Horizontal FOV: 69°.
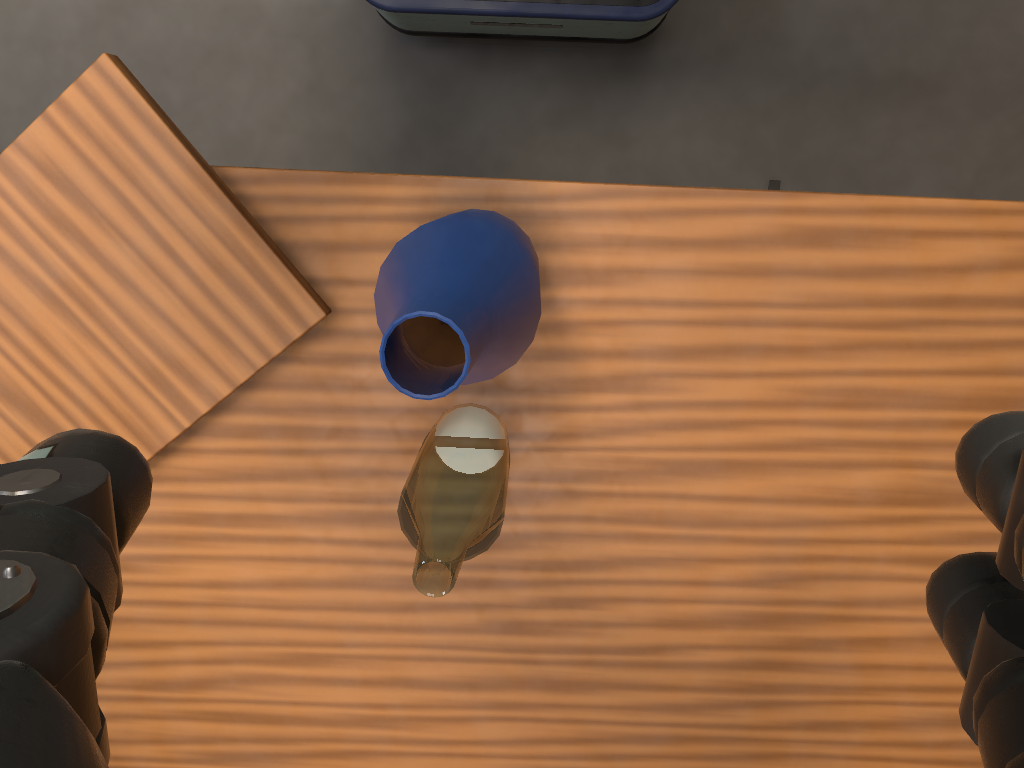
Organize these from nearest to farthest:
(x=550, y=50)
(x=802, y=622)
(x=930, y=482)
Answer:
1. (x=930, y=482)
2. (x=802, y=622)
3. (x=550, y=50)

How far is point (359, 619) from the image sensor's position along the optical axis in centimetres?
67.0

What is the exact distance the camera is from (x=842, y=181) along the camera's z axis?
134.3 centimetres

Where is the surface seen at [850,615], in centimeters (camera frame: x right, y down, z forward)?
(29.5, 20.2, 65.1)

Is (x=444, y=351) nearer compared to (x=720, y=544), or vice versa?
(x=444, y=351)

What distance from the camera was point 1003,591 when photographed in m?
0.137

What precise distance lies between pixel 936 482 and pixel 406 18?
0.952m

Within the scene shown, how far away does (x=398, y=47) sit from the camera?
130.9cm

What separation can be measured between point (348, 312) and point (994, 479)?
0.517m

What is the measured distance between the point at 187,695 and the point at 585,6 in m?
0.979

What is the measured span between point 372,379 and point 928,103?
119.3cm

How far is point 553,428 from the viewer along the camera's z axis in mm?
614

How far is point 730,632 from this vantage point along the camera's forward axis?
0.660 metres

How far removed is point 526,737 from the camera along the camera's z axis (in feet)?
2.292

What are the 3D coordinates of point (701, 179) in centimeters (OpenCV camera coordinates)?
(34.3, -37.0, 135.1)

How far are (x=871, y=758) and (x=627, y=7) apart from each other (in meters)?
0.957

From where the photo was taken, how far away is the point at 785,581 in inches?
25.39

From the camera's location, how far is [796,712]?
26.79 inches

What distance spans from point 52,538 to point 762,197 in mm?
543

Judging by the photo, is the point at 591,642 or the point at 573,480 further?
the point at 591,642

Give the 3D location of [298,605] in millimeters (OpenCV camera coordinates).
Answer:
(-191, 198, 669)

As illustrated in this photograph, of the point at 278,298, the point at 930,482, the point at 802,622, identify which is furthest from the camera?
the point at 802,622
